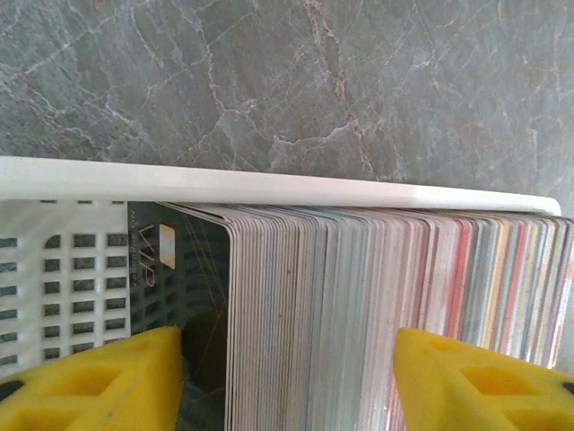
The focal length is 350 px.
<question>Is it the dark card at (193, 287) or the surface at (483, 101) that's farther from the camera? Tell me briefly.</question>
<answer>The surface at (483, 101) is the farther one.</answer>
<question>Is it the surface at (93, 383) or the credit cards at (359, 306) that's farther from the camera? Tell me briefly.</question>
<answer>The credit cards at (359, 306) is the farther one.</answer>
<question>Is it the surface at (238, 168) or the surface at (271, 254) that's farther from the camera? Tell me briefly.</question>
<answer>The surface at (238, 168) is the farther one.</answer>
